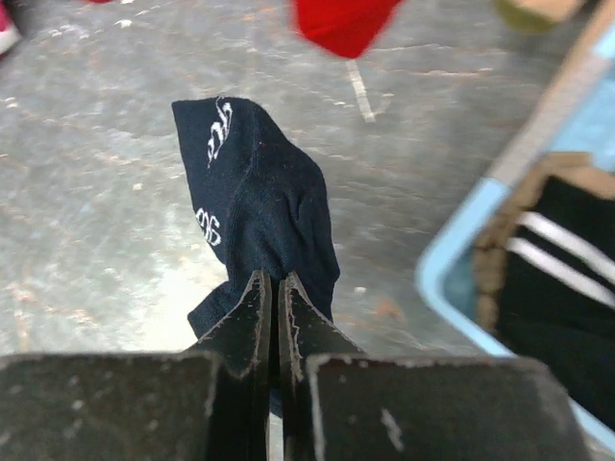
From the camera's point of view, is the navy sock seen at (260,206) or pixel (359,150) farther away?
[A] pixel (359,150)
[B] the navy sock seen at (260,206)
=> A
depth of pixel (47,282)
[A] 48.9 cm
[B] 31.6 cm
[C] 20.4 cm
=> B
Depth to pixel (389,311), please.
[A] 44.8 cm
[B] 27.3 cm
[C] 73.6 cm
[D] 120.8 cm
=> B
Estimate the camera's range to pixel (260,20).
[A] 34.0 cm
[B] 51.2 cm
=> A
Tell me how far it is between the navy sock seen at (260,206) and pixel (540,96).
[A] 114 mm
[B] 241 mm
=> B
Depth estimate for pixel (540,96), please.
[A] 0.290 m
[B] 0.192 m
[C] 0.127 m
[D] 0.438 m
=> A
